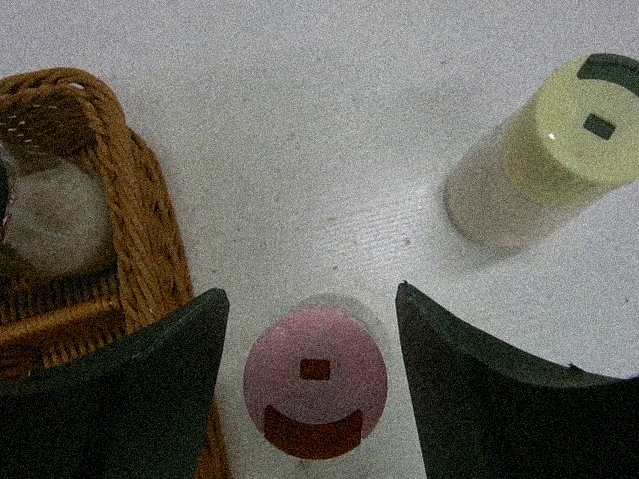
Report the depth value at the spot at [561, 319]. 0.225 metres
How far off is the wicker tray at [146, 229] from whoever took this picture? 0.200 metres
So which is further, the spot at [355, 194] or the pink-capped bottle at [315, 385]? The spot at [355, 194]
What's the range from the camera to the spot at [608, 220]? 0.233 metres
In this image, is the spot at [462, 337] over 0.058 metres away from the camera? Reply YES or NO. YES
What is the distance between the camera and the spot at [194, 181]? 0.257 metres
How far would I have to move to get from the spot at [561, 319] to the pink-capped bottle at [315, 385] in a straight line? 0.168 metres
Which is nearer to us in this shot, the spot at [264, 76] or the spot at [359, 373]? The spot at [359, 373]
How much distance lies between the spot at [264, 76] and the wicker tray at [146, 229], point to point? 0.130 metres
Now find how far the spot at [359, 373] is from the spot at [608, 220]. 0.195 metres
